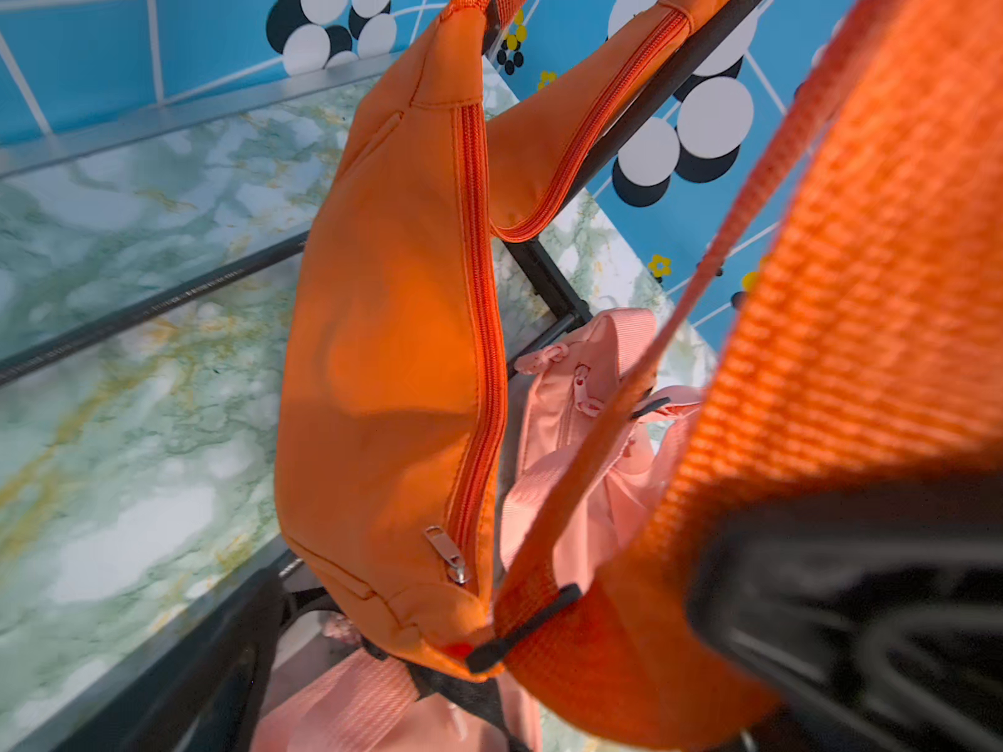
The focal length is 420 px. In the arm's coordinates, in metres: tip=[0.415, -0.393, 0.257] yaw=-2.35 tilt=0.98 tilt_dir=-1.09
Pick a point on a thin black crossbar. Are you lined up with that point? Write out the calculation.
Thin black crossbar: at (52, 349)
Where the gripper would land, going straight down: (319, 575)
Offset right in the image ≈ -0.182 m
Offset up in the image ≈ 0.121 m
Image right, in the arm's axes = (cos(yaw), sin(yaw)) = (cos(-2.35), sin(-2.35)) = (-0.703, -0.711)
Image up, in the arm's axes = (-sin(yaw), cos(yaw)) = (0.711, -0.703)
Move = offset right × image right + offset up × image up = -0.182 × (-0.703, -0.711) + 0.121 × (0.711, -0.703) = (0.214, 0.044) m
Goal = tip + move = (0.415, -0.393) + (0.214, 0.044) = (0.629, -0.349) m
Length of the move = √(0.214² + 0.044²) = 0.218 m
Lined up (within 0.02 m)? 0.218 ≥ 0.02, so no
